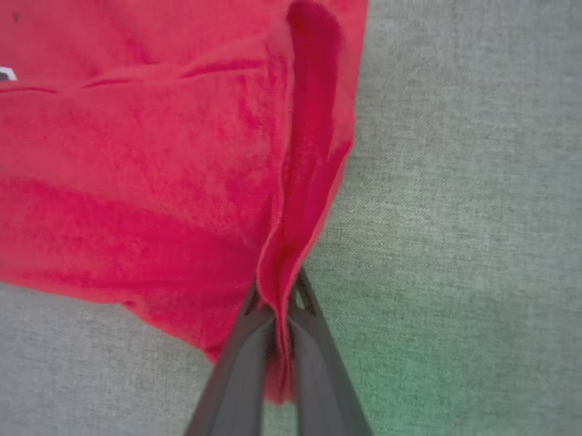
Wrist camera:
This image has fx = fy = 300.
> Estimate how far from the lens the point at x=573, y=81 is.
10.8 cm
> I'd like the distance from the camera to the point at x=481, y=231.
10.3 cm
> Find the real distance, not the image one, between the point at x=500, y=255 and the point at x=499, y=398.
4.8 cm
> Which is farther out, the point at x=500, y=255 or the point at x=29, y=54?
the point at x=29, y=54
